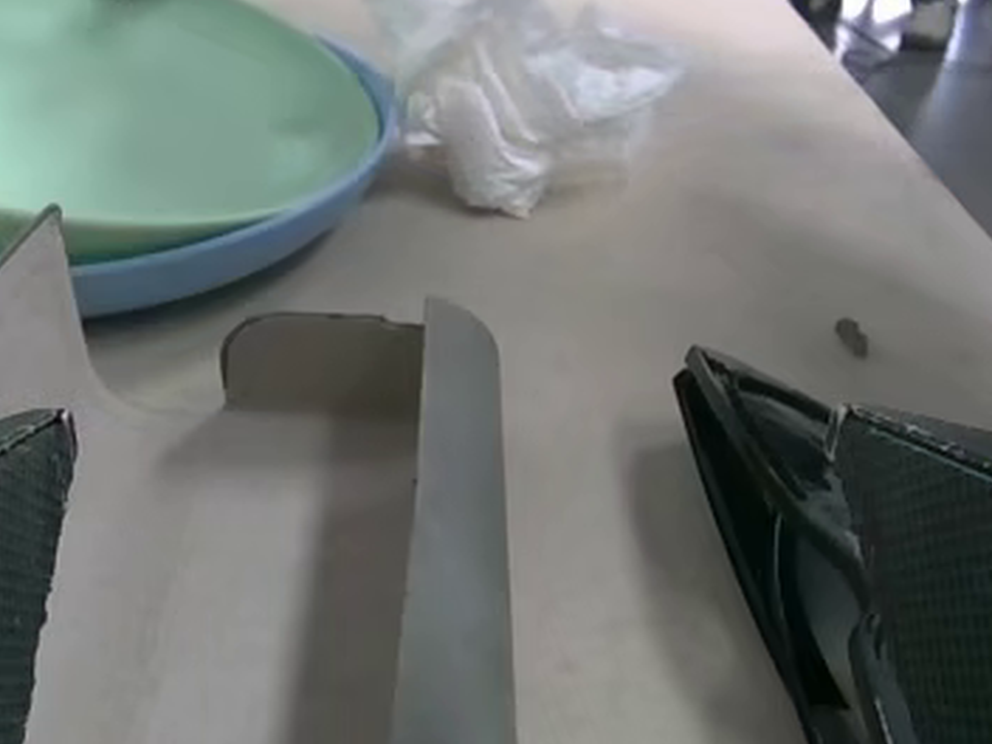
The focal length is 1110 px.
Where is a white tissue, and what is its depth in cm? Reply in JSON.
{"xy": [522, 102], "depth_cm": 31.0}
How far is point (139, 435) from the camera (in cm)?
21.8
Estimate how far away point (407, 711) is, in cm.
13.3
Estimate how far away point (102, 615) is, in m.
0.18
